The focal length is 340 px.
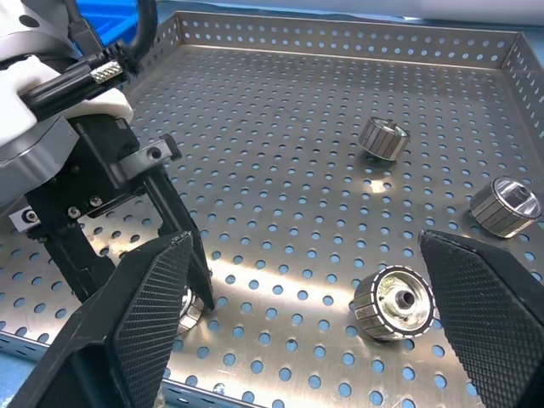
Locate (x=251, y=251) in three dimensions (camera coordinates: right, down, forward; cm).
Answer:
(-1.0, 3.4, 23.6)

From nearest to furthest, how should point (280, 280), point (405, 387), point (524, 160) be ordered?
point (405, 387) < point (280, 280) < point (524, 160)

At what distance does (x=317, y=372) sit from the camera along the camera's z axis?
18.1 cm

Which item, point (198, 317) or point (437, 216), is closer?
point (198, 317)

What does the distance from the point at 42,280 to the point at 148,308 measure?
20.0cm

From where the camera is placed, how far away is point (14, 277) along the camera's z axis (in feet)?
0.74

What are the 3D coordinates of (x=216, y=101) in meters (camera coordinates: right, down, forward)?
(-0.056, -0.114, 0.376)

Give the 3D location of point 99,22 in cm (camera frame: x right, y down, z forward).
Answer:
(-22.0, -23.8, 43.8)

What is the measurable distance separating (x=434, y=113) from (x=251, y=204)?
0.756 feet

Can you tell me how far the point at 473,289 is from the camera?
0.08 metres

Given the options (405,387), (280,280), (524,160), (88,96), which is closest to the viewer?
(88,96)

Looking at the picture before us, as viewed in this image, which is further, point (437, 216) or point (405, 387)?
point (437, 216)

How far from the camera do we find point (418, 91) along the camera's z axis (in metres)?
0.39

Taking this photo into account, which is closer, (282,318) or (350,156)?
(282,318)

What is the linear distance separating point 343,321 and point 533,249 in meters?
0.16

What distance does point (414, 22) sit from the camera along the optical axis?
506 millimetres

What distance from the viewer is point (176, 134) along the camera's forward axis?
335 millimetres

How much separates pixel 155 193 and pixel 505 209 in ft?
0.75

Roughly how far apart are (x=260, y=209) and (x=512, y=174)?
0.733 ft

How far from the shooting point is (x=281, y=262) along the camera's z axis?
229 mm

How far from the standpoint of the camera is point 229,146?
0.32m

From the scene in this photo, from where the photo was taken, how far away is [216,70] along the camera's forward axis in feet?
1.40

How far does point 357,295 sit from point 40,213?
16.7 cm
